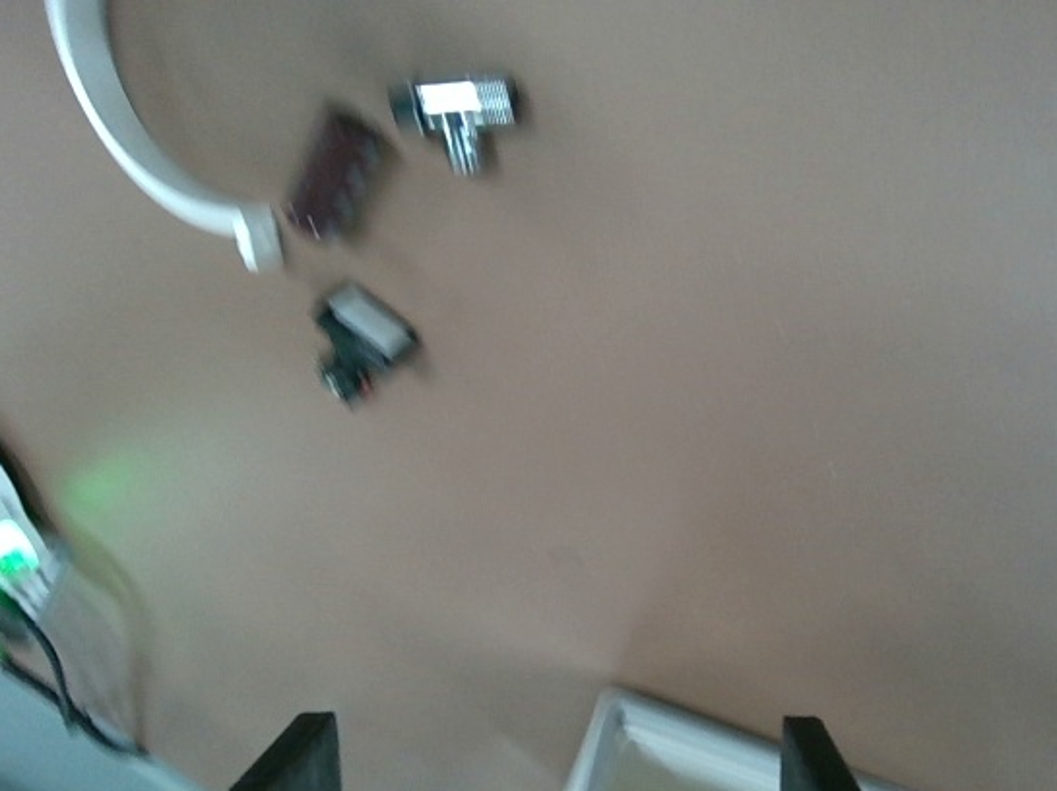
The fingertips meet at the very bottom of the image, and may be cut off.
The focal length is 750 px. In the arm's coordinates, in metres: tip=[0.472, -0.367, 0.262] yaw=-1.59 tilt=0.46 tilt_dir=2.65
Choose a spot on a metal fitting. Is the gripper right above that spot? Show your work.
Metal fitting: at (462, 109)
Spot straight below the gripper: (697, 354)
Gap right in the picture ≈ -0.110 m
Gap up in the picture ≈ 0.119 m
Picture right, in the arm's axes = (cos(yaw), sin(yaw)) = (cos(-1.59), sin(-1.59)) = (-0.019, -1.000)
Picture up, in the arm's axes = (-sin(yaw), cos(yaw)) = (1.000, -0.019)
Move = gap right · picture right + gap up · picture up = -0.110 · (-0.019, -1.000) + 0.119 · (1.000, -0.019) = (0.121, 0.108) m
Goal = tip + move = (0.472, -0.367) + (0.121, 0.108) = (0.593, -0.259) m
Length of the move = √(0.121² + 0.108²) = 0.162 m
Lined up (within 0.02 m)? 0.162 ≥ 0.02, so no
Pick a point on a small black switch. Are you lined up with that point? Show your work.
Small black switch: at (363, 342)
Spot straight below the gripper: (697, 354)
Gap right in the picture ≈ -0.176 m
Gap up in the picture ≈ 0.006 m
Picture right, in the arm's axes = (cos(yaw), sin(yaw)) = (cos(-1.59), sin(-1.59)) = (-0.019, -1.000)
Picture up, in the arm's axes = (-sin(yaw), cos(yaw)) = (1.000, -0.019)
Move = gap right · picture right + gap up · picture up = -0.176 · (-0.019, -1.000) + 0.006 · (1.000, -0.019) = (0.009, 0.176) m
Goal = tip + move = (0.472, -0.367) + (0.009, 0.176) = (0.481, -0.191) m
Length of the move = √(0.009² + 0.176²) = 0.176 m
Lined up (within 0.02 m)? 0.176 ≥ 0.02, so no
